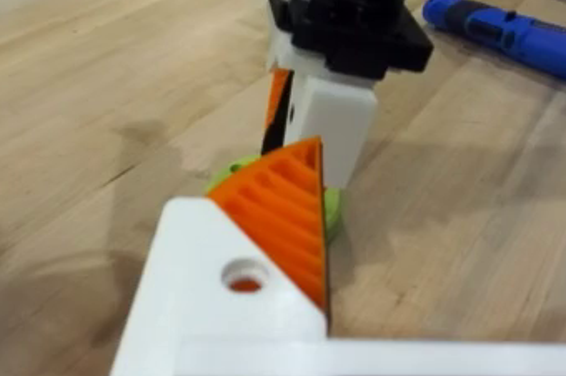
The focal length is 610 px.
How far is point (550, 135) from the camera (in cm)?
50.1
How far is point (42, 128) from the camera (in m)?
0.47
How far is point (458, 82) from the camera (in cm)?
55.9
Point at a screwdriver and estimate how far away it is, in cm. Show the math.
Location: (555, 49)
Endpoints: (531, 65), (545, 22)
Size in pixels = sqrt((545 - 531)^2 + (65 - 22)^2) = 45 px
Actual size ≈ 4.2 cm
Depth = focal length * actual size / size in pixels = 610 * 4.2 / 45 = 56.9 cm
